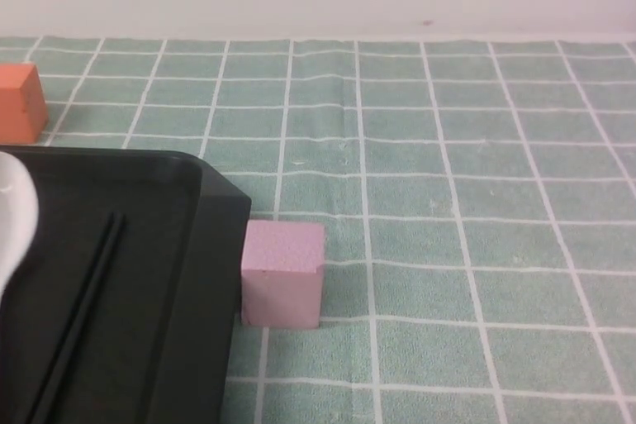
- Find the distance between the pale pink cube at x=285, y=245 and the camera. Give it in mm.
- 318 mm.
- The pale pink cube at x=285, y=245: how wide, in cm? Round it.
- About 3 cm.
